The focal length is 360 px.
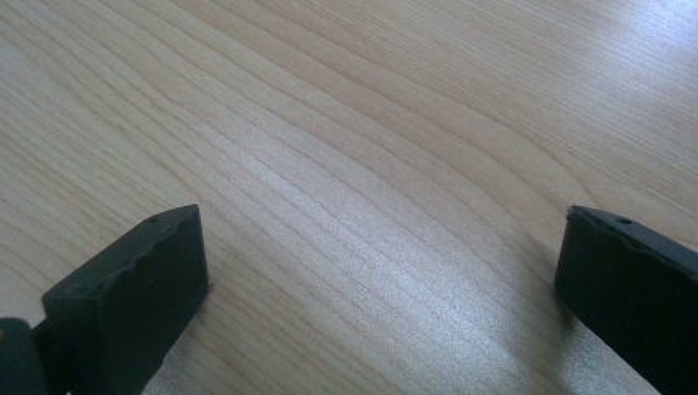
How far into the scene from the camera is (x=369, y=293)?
0.317 ft

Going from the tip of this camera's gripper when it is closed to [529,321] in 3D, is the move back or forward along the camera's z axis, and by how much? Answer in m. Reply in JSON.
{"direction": "back", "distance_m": 0.019}

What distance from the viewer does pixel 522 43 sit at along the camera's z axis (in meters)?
0.137

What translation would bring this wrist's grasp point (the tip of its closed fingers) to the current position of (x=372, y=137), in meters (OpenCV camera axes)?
(-0.001, -0.026, 0.006)

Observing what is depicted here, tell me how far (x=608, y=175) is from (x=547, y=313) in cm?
5.1

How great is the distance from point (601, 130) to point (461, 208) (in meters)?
0.059

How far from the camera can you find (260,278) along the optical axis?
98 mm

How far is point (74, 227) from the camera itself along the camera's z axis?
10.5 cm

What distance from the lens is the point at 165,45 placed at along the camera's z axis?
137mm

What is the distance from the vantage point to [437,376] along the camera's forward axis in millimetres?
88

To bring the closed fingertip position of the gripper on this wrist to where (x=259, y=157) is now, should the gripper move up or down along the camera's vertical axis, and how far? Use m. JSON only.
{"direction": "up", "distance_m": 0.019}

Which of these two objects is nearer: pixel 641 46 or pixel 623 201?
pixel 623 201

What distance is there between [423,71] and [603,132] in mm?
64

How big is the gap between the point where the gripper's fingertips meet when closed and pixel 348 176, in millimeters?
16

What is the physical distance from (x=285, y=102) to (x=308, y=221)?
0.149 ft

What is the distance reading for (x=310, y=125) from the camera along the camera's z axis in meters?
0.120

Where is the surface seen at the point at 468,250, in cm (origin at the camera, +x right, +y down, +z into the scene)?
(3.4, 1.5, 10.2)

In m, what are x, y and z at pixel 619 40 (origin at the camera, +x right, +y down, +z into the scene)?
(0.106, -0.061, 0.138)

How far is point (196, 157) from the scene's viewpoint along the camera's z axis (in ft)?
0.377

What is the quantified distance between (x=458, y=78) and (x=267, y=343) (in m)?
0.108

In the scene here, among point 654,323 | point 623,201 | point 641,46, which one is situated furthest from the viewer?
point 641,46

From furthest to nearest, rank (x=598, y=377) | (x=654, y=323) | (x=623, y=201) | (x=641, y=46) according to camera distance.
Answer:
(x=641, y=46), (x=623, y=201), (x=598, y=377), (x=654, y=323)

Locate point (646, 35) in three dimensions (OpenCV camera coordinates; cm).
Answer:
(11.7, -6.3, 13.9)

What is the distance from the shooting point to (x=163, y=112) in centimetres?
12.2

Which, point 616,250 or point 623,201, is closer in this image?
point 616,250

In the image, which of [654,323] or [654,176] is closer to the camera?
[654,323]

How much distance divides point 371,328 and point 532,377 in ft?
0.136
